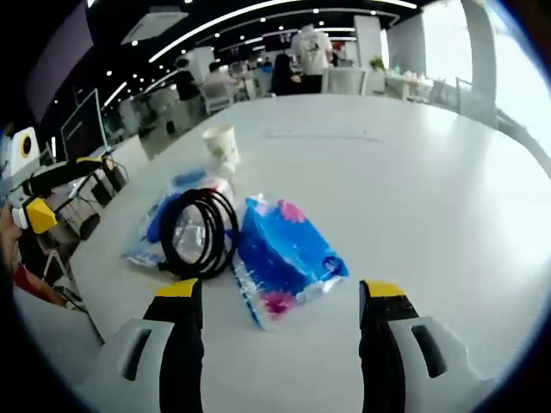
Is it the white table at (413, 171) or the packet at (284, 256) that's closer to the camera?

The packet.

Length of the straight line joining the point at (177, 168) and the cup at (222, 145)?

Best guess: 7.5 inches.

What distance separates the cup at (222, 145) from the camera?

13.0 inches.

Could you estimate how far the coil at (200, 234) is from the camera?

About 7.5 inches.

